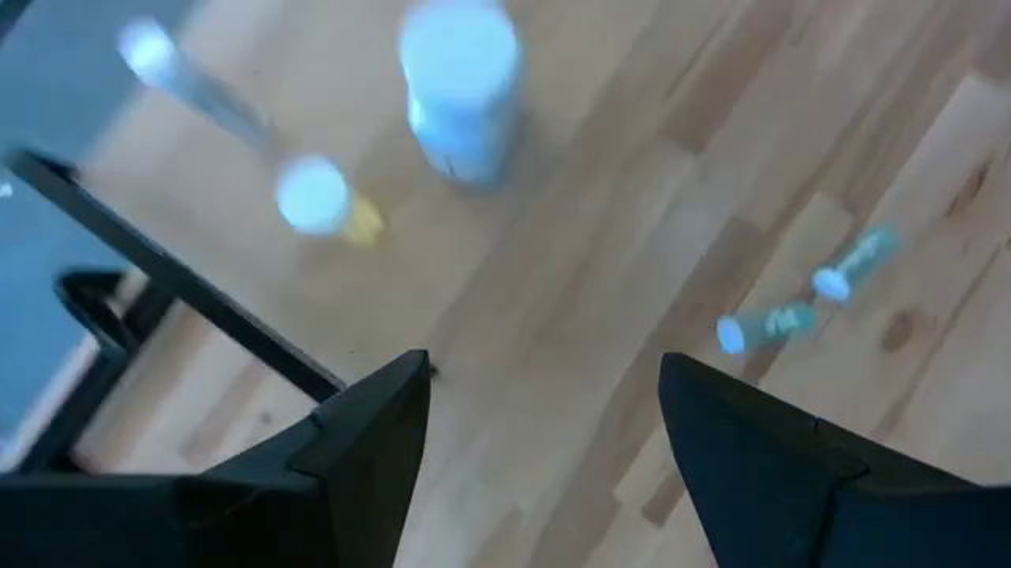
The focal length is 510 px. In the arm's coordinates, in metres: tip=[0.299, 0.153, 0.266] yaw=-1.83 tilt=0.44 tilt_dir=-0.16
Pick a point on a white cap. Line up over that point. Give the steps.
White cap: at (313, 199)
Going straight down, the gripper lands at: (540, 345)
Error right in the picture ≈ -0.086 m
Error up in the picture ≈ 0.059 m
Picture right, in the arm's axes = (cos(yaw), sin(yaw)) = (cos(-1.83), sin(-1.83)) = (-0.256, -0.967)
Picture up, in the arm's axes = (-sin(yaw), cos(yaw)) = (0.967, -0.256)
Move = error right · picture right + error up · picture up = -0.086 · (-0.256, -0.967) + 0.059 · (0.967, -0.256) = (0.079, 0.068) m
New position = tip + move = (0.299, 0.153) + (0.079, 0.068) = (0.378, 0.221) m
Distance to move = √(0.079² + 0.068²) = 0.104 m
Lined up before the move (within 0.02 m)? 0.104 ≥ 0.02, so no
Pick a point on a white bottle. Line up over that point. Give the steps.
White bottle: at (462, 52)
Going straight down, the gripper lands at: (540, 345)
Error right in the picture ≈ -0.029 m
Error up in the picture ≈ 0.101 m
Picture right, in the arm's axes = (cos(yaw), sin(yaw)) = (cos(-1.83), sin(-1.83)) = (-0.256, -0.967)
Picture up, in the arm's axes = (-sin(yaw), cos(yaw)) = (0.967, -0.256)
Move = error right · picture right + error up · picture up = -0.029 · (-0.256, -0.967) + 0.101 · (0.967, -0.256) = (0.105, 0.002) m
New position = tip + move = (0.299, 0.153) + (0.105, 0.002) = (0.404, 0.155) m
Distance to move = √(0.105² + 0.002²) = 0.105 m
Lined up before the move (within 0.02 m)? 0.105 ≥ 0.02, so no
